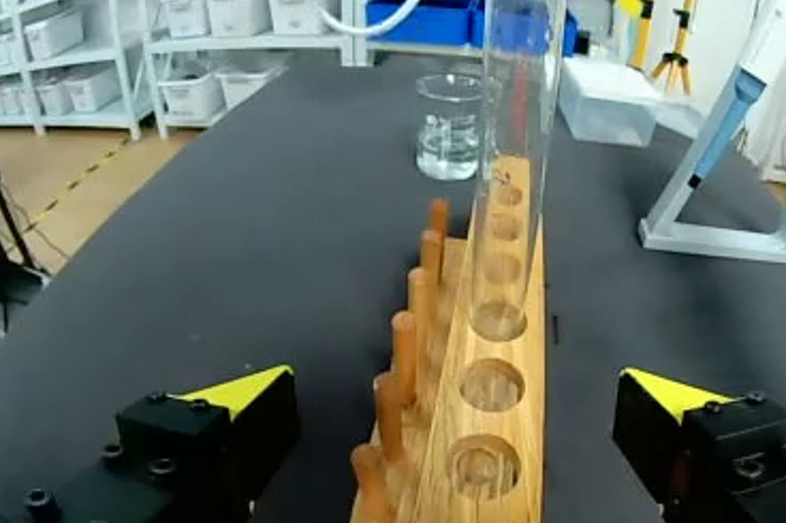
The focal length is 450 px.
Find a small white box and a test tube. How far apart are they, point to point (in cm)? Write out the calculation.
Small white box: at (240, 11), depth ≈ 169.4 cm
Test tube: at (524, 7), depth ≈ 9.8 cm
Difference across the image ≈ 131.8 cm
Depth difference = 169.4 - 9.8 = 159.6 cm
Distance = √(difference across the image² + depth difference²) = √(131.8² + 159.6²) = 207.0 cm
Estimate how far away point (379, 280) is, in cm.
30.1
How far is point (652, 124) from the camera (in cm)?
49.5
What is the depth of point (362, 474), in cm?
14.2
